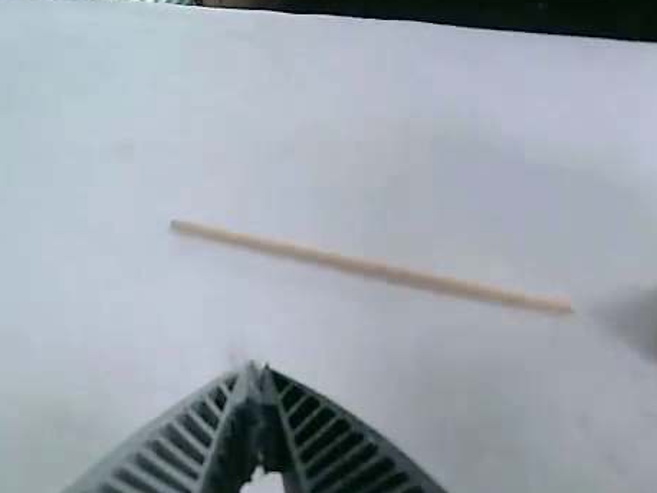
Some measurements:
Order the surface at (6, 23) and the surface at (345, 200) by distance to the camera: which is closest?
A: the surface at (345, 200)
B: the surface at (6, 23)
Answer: A
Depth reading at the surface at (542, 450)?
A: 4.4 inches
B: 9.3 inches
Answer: B
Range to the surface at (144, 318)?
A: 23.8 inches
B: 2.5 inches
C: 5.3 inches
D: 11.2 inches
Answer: D
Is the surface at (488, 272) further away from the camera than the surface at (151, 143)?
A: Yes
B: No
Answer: B
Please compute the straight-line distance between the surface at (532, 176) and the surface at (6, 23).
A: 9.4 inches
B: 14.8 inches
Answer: B
